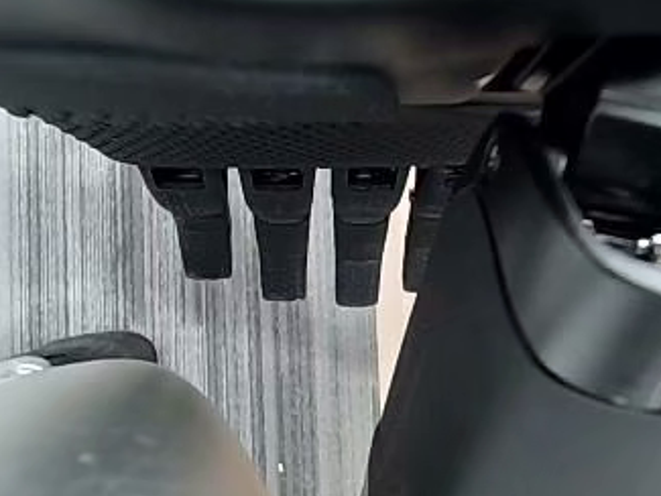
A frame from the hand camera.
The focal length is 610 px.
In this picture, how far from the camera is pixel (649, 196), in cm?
6.4 centimetres

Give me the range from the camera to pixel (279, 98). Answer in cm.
6.3 centimetres

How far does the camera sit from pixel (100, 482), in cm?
10.0 centimetres

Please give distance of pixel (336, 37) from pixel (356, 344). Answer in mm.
681 millimetres

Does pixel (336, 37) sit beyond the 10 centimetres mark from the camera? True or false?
false

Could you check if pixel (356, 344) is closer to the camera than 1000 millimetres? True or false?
true

